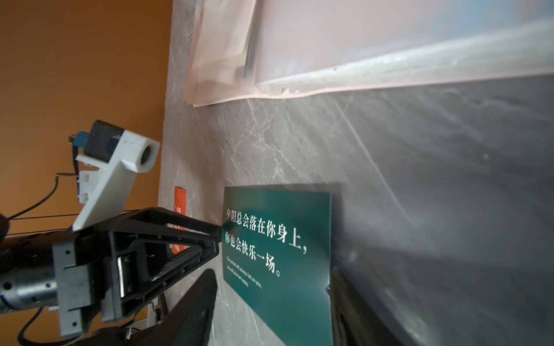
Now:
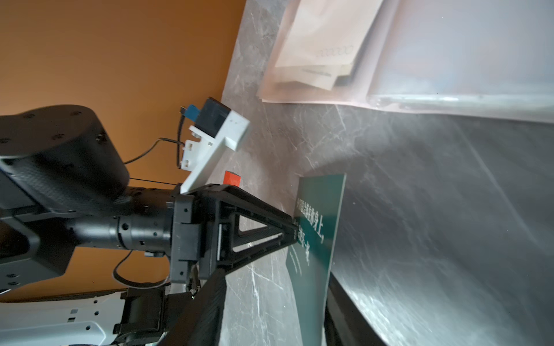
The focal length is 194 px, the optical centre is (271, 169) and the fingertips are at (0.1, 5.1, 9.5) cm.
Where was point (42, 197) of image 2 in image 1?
out of view
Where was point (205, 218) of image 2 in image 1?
[101, 254]
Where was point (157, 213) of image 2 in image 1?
[47, 261]
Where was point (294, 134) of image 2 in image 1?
[220, 136]
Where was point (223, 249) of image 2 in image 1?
[129, 283]
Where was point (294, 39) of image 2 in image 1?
[204, 35]
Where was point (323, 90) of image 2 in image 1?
[228, 85]
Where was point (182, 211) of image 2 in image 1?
[63, 254]
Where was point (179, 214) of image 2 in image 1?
[60, 259]
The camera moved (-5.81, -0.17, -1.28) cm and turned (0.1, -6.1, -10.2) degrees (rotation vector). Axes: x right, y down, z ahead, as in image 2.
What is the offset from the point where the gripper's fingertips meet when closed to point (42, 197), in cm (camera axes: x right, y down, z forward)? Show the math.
In image 1: out of view, so can't triangulate
Depth by eye ≈ 13.0 cm
Right of the camera = (x - centre x) · depth / focal length = (42 - 271) · 13.0 / 194 = -15.3 cm
Down from the camera = (y - centre y) · depth / focal length = (197 - 169) · 13.0 / 194 = 1.9 cm
From the fingertips = (right, down, depth) - fingertips = (-15.3, 1.9, 13.0) - (0.1, 5.1, 9.5) = (-15.4, -3.2, 3.5) cm
Would the fingertips close on that exact spot? no
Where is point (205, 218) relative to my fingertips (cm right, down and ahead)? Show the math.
In image 1: (101, 254)
Lens distortion: small
Corrected for the turn = (101, 254) rotated by (-0.1, 6.1, 10.2) degrees = (123, 220)
Shift in x = 123 - 205 = -82 px
Pixels from centre = 123 - 271 = -148 px
Depth = (focal length · move right - pixels from centre · move ahead) / shift = (194 · (-5.81) - (-148) · (-1.28)) / (-82) = (-1127.14 - 189.44) / (-82) = -1316.58 / (-82) = 16.1 cm
Right of the camera ≈ -5.4 cm
Down from the camera ≈ 3.8 cm
From the fingertips = (right, down, depth) - fingertips = (-5.4, 3.8, 16.1) - (0.1, 5.1, 9.5) = (-5.5, -1.3, 6.6) cm
Would the fingertips close on that exact spot? no
